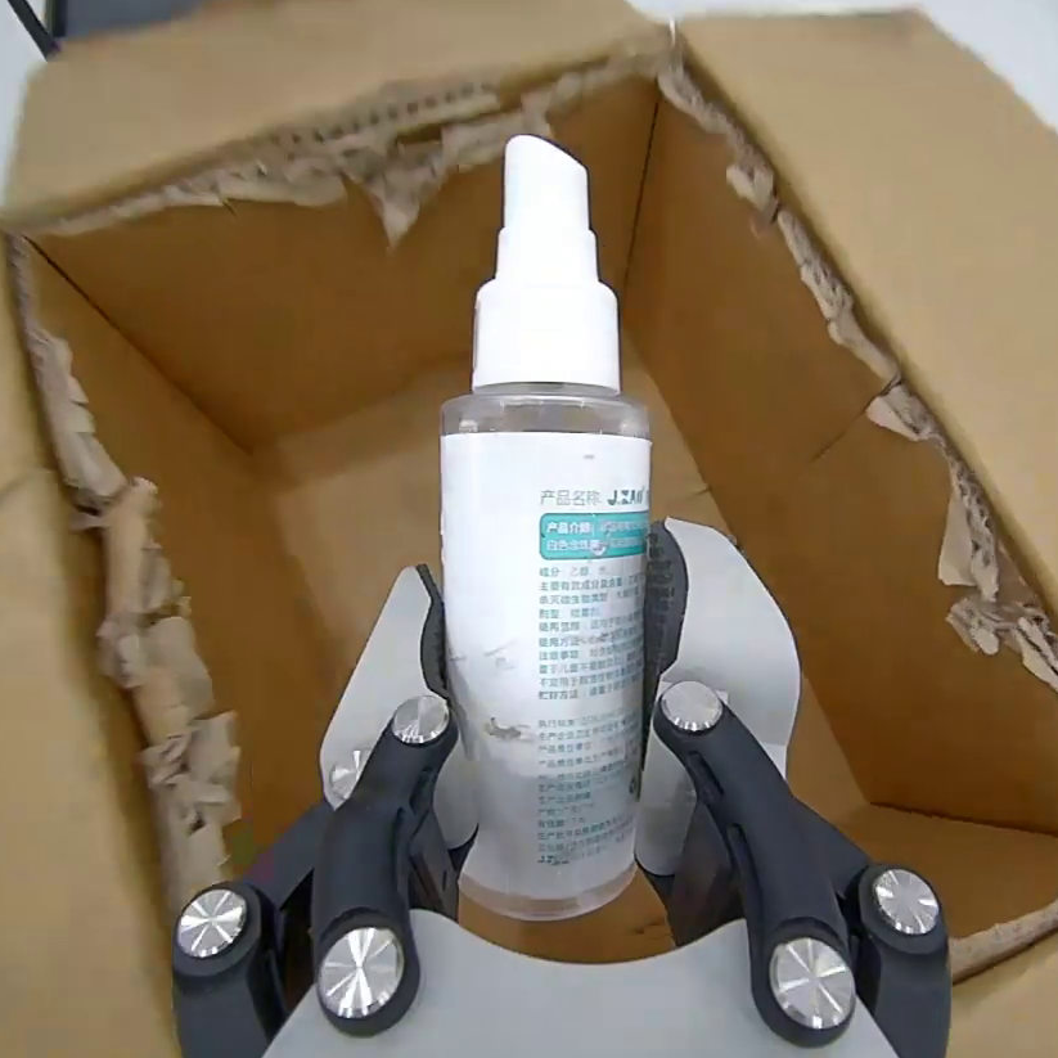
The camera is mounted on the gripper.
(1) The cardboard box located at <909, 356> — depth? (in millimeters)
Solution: 178
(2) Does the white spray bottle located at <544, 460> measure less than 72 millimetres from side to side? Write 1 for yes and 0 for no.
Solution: 1
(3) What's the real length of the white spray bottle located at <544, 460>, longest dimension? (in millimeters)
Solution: 148
